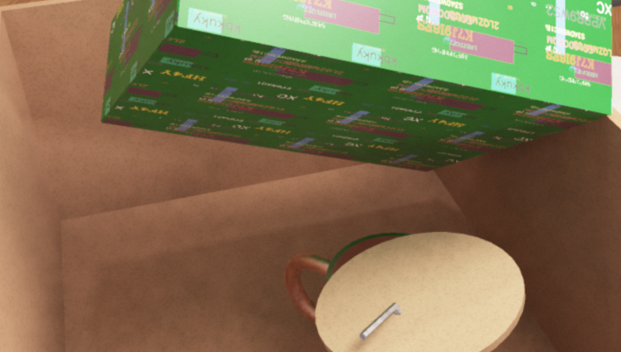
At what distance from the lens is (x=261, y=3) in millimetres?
328

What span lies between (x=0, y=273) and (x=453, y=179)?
35.0 centimetres

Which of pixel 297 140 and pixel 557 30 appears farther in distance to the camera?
pixel 297 140

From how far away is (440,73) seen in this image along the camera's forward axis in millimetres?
356

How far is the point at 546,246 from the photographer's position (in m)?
0.480

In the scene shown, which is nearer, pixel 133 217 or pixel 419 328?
pixel 419 328

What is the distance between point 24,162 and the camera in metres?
0.493

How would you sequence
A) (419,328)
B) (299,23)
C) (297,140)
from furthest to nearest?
(297,140), (419,328), (299,23)

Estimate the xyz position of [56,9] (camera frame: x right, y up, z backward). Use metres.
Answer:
(-0.160, 0.105, -0.526)

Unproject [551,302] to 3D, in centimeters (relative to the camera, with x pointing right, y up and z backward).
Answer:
(14.4, -7.5, -48.7)

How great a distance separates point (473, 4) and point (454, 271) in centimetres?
13.3

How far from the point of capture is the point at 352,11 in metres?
0.344

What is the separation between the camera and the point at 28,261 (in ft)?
1.432

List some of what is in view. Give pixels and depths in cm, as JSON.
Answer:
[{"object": "coaster", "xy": [433, 298], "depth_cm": 40.1}, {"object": "box", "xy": [360, 64], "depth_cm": 34.2}]

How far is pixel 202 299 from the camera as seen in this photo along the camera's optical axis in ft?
1.773

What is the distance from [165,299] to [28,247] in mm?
120

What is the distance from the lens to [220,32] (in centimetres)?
31.9

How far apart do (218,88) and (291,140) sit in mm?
102
